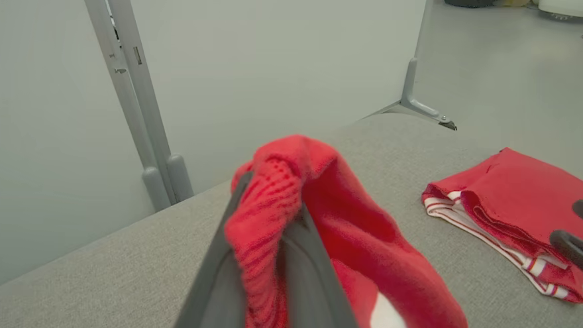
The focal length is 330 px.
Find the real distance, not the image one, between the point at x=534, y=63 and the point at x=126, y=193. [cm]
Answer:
It comes to 206.3 centimeters.
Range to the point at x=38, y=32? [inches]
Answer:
Roughly 17.8 inches from the viewpoint.
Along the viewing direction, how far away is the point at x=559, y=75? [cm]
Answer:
The point at x=559, y=75 sits about 168.3 centimeters away.
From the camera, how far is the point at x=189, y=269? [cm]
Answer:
That's 33.7 centimeters.
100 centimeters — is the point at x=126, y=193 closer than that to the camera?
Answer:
yes
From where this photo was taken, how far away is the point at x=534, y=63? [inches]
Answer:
Close to 70.7 inches.
